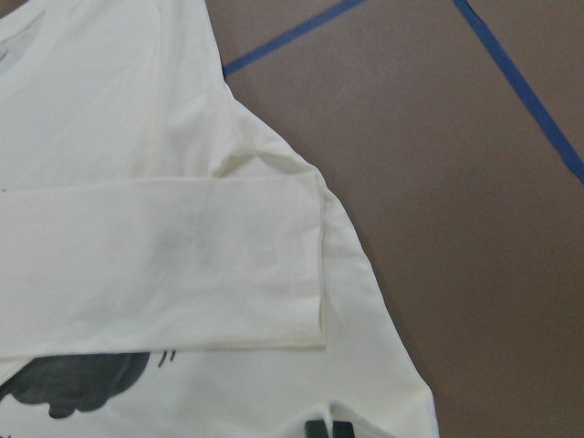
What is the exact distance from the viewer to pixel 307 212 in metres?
0.29

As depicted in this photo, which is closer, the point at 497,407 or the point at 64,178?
the point at 497,407

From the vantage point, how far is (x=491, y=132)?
0.29 m

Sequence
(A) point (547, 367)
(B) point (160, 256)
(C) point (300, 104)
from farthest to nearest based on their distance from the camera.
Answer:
(C) point (300, 104), (B) point (160, 256), (A) point (547, 367)

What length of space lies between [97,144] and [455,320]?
306mm

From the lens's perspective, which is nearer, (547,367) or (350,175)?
(547,367)

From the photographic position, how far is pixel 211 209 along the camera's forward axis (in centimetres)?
31.0

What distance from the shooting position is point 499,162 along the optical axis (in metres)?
0.29

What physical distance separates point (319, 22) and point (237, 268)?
209mm

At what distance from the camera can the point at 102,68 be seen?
0.38 metres

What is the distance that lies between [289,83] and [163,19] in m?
0.13

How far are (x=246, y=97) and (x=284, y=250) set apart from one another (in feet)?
0.44

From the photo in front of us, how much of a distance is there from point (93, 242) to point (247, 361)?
149mm

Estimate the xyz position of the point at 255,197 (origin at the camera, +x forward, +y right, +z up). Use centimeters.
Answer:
(30.8, -2.8, 1.5)

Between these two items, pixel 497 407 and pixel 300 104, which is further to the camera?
pixel 300 104

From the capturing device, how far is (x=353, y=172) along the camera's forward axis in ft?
1.01

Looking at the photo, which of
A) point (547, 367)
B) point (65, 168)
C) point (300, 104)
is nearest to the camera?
point (547, 367)

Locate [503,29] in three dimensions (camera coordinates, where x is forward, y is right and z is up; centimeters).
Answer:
(30.8, 15.4, 13.8)

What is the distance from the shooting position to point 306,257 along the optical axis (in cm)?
28.4

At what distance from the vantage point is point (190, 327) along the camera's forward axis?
0.938 ft

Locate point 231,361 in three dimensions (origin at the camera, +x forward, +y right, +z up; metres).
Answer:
(0.278, -0.041, -0.095)

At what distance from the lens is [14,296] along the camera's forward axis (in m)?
0.31

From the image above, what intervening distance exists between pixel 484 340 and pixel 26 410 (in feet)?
1.04
